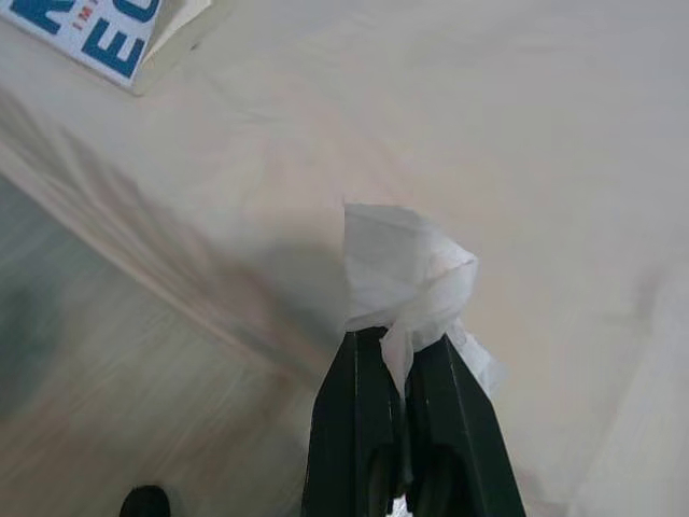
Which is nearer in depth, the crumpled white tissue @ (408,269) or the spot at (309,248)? the crumpled white tissue @ (408,269)
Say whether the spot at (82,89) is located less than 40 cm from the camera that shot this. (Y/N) Y
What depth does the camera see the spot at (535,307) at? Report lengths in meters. roughly 0.248 m
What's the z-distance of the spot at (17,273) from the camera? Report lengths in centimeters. roughly 84.7 cm
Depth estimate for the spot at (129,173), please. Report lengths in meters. roughly 0.258 m
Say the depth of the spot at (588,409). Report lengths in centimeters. roughly 23.1 cm
